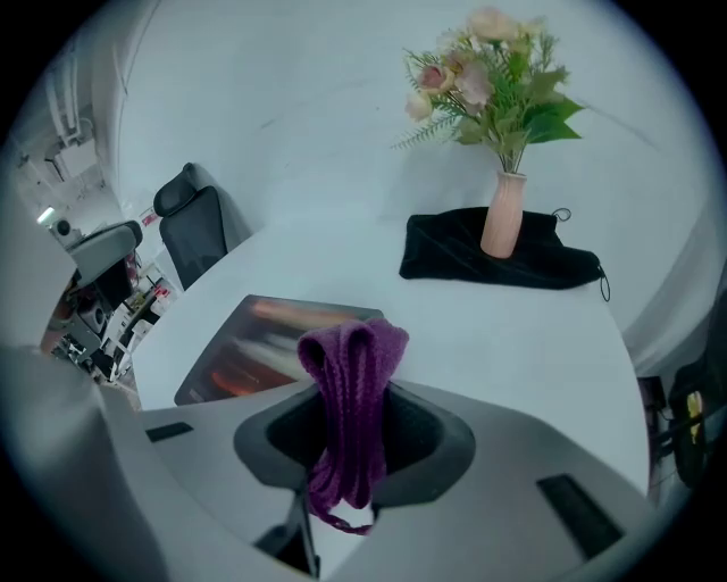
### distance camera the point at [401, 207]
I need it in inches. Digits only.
15.4

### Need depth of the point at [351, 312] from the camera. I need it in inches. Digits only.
8.2

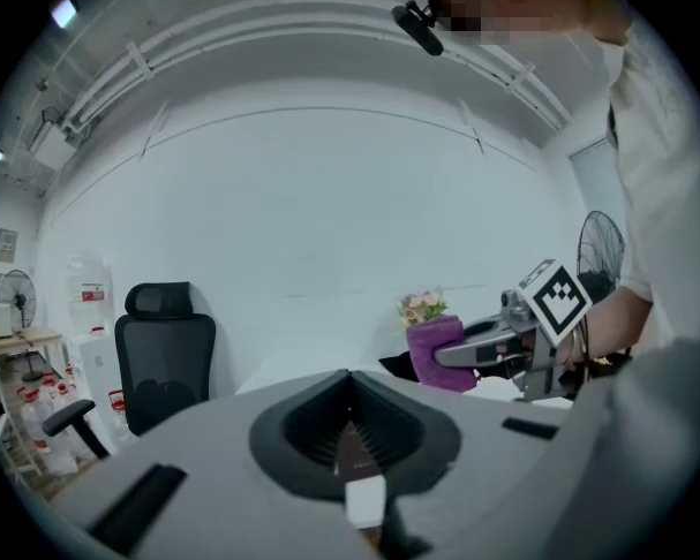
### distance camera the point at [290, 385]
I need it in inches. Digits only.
3.2

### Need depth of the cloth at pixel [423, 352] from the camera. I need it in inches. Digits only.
7.7

